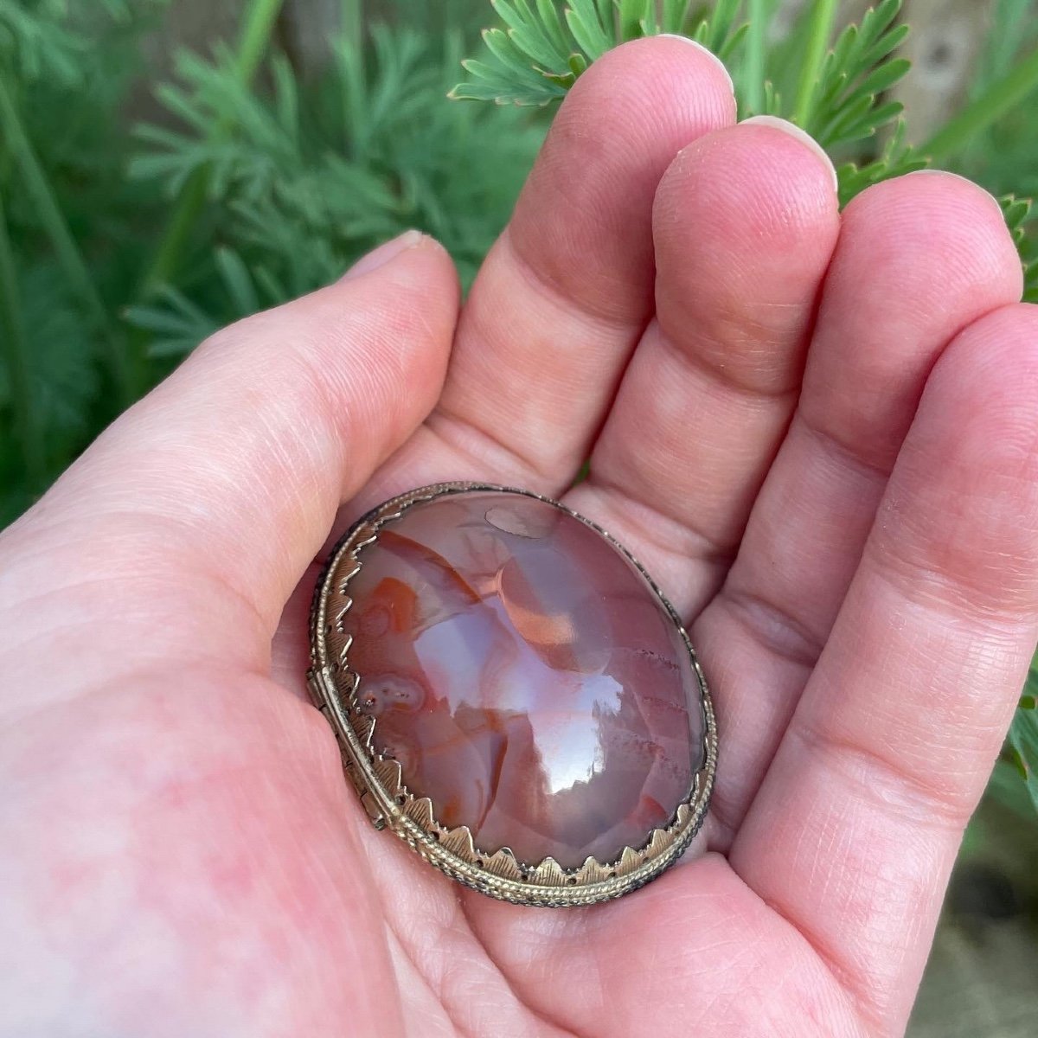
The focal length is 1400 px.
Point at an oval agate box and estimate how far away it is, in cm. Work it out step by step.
Position in the image: (512, 695)
Endpoints: (365, 518), (658, 873)
Apparent size = √((658 - 365)² + (873 - 518)²) = 460 px
Real size ≈ 4.3 cm
Depth = focal length · real size / apparent size = 1400 · 4.3 / 460 = 13.1 cm
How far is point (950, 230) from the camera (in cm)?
12.5
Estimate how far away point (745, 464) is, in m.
0.148
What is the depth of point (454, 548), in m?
0.135
